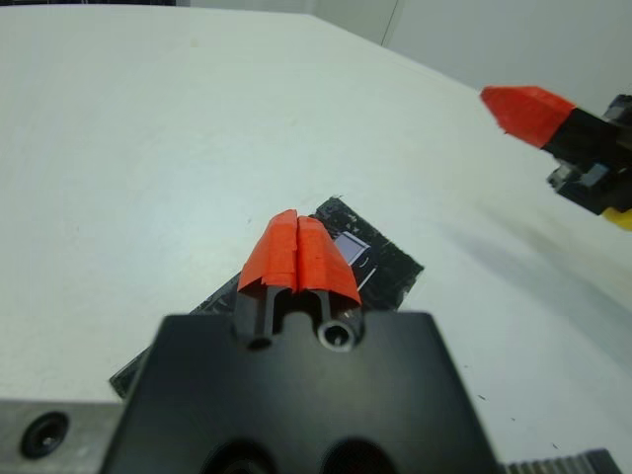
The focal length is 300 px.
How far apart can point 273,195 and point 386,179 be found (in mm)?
118

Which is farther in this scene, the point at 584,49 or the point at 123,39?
the point at 584,49

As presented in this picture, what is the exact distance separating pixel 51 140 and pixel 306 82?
1.053ft

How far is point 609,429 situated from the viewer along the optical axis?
146mm

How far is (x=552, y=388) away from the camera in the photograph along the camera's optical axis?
15.6cm

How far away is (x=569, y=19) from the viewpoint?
1.652ft

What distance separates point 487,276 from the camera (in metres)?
0.208

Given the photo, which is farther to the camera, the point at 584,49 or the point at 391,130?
the point at 584,49

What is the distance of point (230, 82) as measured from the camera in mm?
343

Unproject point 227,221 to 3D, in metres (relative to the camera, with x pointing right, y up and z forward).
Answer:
(-0.043, 0.016, 0.183)

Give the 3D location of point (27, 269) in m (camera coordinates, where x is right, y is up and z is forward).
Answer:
(-0.121, -0.009, 0.131)

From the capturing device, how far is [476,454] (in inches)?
1.58

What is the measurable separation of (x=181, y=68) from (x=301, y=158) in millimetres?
200

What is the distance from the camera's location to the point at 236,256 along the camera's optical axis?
165mm

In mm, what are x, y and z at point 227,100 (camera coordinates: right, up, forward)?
(-72, 152, 306)

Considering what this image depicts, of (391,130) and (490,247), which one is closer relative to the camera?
(490,247)

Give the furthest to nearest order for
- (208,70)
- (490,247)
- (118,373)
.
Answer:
(208,70) → (490,247) → (118,373)

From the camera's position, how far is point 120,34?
37.3cm

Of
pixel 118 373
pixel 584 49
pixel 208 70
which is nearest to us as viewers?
pixel 118 373

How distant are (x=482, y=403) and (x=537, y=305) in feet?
0.338

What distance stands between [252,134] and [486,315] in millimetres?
229

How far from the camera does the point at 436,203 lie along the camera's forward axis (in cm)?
26.2

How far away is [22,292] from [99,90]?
215 mm
